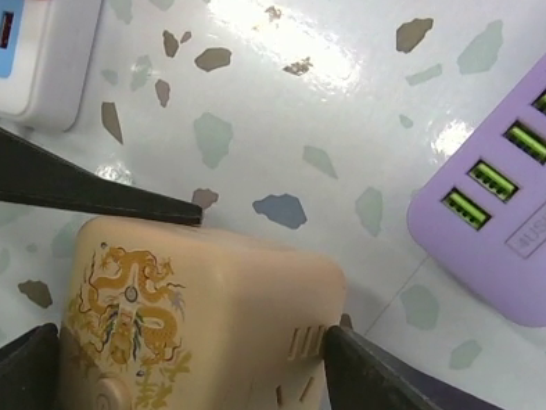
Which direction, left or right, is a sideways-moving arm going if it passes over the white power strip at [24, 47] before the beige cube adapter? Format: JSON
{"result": "right"}
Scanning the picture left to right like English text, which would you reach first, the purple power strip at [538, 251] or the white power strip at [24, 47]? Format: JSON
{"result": "the white power strip"}
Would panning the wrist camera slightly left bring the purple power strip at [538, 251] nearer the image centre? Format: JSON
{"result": "no"}
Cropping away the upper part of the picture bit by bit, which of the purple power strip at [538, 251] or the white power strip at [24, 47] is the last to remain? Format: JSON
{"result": "the purple power strip"}
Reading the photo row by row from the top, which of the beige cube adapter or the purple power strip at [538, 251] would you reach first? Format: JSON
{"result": "the purple power strip"}
